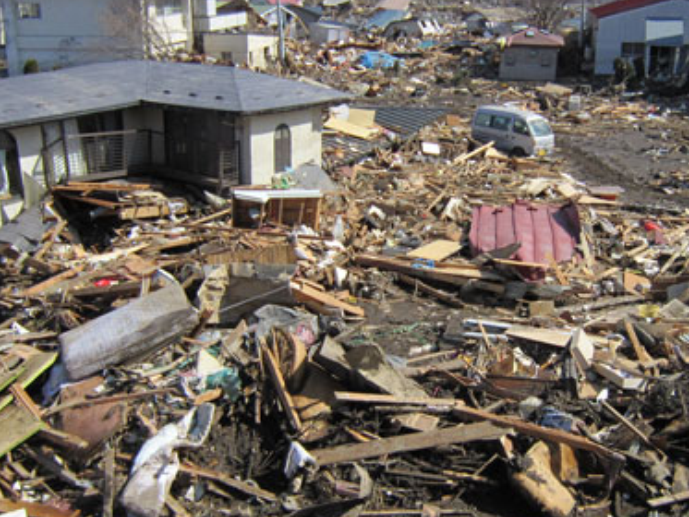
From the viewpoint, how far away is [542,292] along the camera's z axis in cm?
1441

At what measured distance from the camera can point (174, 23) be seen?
4207 centimetres

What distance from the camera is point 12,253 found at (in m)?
16.9

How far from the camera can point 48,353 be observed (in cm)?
1213

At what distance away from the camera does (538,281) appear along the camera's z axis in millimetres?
14668

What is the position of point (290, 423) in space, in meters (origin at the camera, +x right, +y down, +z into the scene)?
(-0.71, 2.23, 10.52)

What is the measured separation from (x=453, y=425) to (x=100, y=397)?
4.91 metres

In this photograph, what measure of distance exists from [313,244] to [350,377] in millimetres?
6390

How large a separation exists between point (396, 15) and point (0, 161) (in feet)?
199

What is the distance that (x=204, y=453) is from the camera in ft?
34.1

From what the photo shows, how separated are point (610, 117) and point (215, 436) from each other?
30.5 m

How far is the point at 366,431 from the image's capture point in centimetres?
1045

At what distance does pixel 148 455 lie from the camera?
9.97 m

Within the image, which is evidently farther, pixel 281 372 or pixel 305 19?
pixel 305 19

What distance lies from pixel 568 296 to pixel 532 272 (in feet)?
2.69

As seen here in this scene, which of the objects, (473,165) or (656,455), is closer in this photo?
(656,455)

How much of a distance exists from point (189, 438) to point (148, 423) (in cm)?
59

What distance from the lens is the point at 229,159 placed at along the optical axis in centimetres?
2019

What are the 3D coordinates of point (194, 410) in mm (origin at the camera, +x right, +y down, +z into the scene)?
(-2021, 2082, 10795)

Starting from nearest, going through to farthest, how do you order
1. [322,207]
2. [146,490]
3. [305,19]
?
[146,490] → [322,207] → [305,19]

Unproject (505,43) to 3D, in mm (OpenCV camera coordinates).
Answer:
(10640, -14242, 50173)

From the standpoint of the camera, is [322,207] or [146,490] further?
[322,207]

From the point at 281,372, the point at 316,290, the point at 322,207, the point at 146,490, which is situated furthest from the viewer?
the point at 322,207
